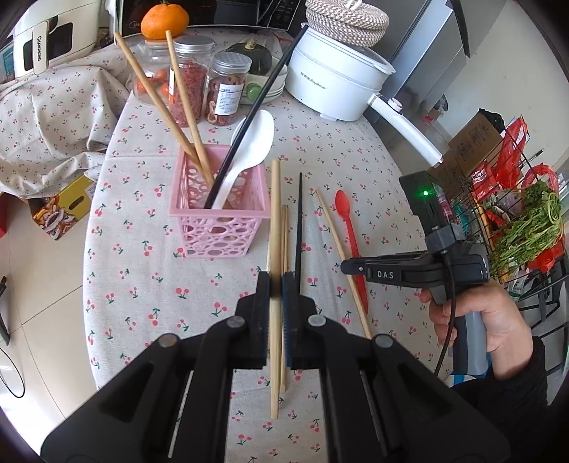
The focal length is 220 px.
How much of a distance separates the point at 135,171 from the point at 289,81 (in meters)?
0.375

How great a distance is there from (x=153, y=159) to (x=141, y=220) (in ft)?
0.320

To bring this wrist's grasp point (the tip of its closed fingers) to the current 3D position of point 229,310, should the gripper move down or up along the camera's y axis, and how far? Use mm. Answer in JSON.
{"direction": "down", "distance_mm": 56}

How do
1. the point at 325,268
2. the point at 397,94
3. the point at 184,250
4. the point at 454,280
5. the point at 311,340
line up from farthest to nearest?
1. the point at 397,94
2. the point at 325,268
3. the point at 184,250
4. the point at 454,280
5. the point at 311,340

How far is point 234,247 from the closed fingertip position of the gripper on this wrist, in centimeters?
9.9

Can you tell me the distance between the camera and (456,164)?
0.783m

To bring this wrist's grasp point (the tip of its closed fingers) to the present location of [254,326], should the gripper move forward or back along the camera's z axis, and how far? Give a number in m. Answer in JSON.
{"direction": "back", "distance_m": 0.058}

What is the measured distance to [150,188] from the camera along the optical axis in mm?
248

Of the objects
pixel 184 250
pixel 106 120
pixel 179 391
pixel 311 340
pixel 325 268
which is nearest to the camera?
pixel 179 391

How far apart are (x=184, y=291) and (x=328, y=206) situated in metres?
0.233

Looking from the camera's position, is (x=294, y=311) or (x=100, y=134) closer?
(x=294, y=311)

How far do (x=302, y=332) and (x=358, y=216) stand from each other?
297mm

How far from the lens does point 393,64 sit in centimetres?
43.0

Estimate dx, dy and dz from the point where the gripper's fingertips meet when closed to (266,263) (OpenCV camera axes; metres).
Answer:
(-0.009, 0.010, 0.120)

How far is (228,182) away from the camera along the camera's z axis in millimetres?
189

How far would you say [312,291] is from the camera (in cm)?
25.2

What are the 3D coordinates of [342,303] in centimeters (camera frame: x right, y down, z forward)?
(8.5, 10.1, 25.5)

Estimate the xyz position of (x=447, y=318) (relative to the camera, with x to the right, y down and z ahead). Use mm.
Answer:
(166, 91, 146)

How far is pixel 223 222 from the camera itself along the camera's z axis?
17.3 centimetres

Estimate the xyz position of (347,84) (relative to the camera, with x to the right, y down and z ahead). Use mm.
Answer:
(146, -278, 357)

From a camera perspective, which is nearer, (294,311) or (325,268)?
(294,311)

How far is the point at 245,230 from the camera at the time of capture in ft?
0.631

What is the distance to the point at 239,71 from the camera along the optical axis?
0.256 meters

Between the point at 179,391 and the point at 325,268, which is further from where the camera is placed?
the point at 325,268

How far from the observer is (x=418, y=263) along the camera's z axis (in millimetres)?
152

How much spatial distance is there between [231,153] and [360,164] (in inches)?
12.50

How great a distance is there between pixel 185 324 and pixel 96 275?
118mm
